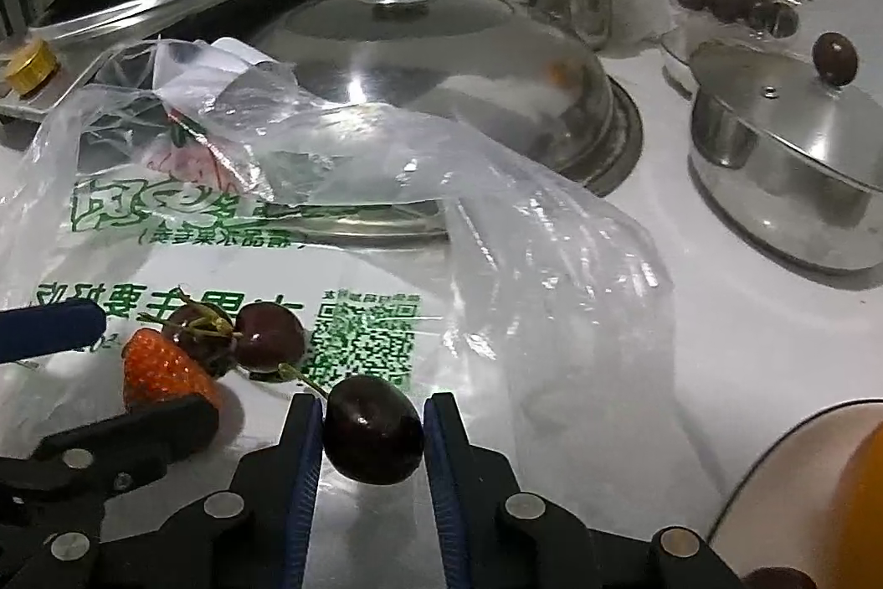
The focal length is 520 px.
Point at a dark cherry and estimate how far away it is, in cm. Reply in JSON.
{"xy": [371, 426], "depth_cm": 11.6}
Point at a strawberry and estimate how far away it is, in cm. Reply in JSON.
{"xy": [157, 369], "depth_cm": 15.0}
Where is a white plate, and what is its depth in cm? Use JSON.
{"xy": [780, 516], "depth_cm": 10.4}
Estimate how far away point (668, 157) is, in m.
0.28
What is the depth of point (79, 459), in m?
0.10
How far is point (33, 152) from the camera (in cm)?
19.3
